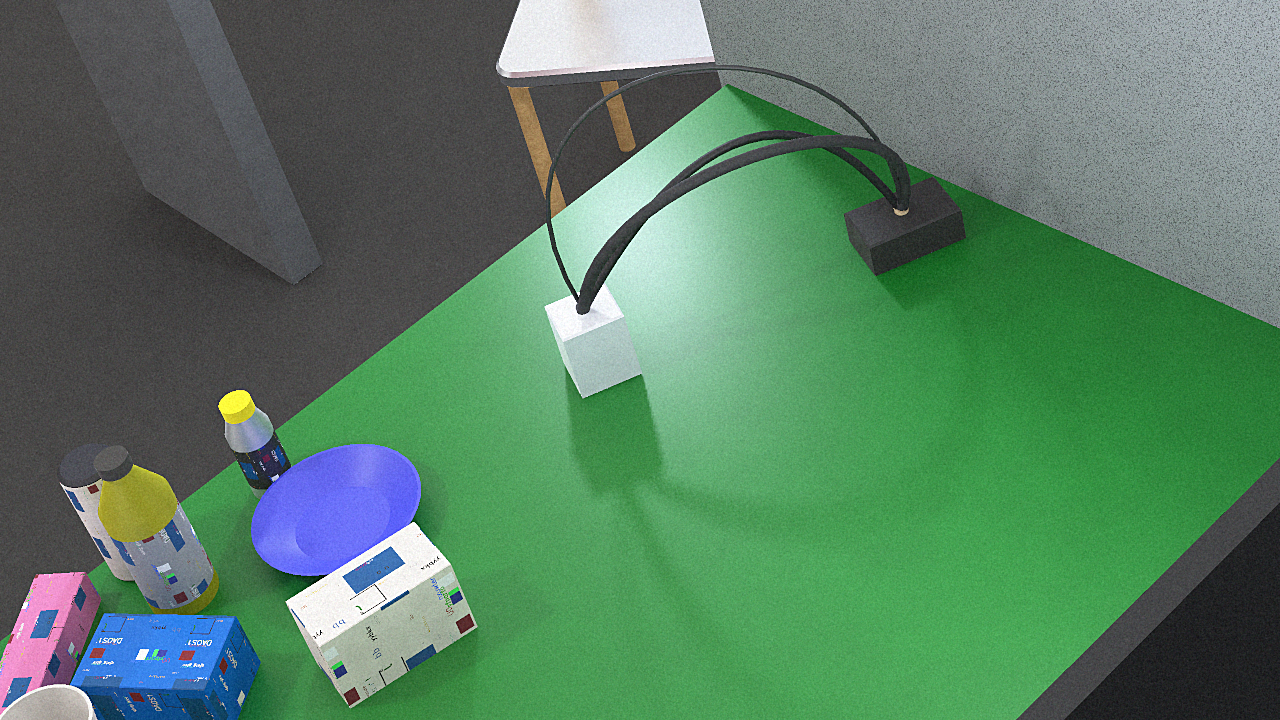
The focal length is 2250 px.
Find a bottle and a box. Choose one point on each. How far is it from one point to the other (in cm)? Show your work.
Bottle: pixel (253, 441), depth ≈ 203.9 cm
Box: pixel (167, 667), depth ≈ 187.3 cm
Difference across the image ≈ 18.7 cm
Depth difference = 203.9 - 187.3 = 16.6 cm
Total distance = √(difference across the image² + depth difference²) = √(18.7² + 16.6²) = 25.0 cm
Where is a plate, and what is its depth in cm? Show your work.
Pixel: (334, 508)
Opposite edges: (258, 553), (407, 460)
Span in the image = √((407 - 258)² + (553 - 460)²) = 176 px
True span ≈ 15.8 cm
Distance from the camera = focal length · true span / span in the image = 2250 · 15.8 / 176 = 202.0 cm
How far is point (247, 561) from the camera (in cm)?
203.6
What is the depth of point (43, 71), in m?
4.561
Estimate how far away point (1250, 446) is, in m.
1.862
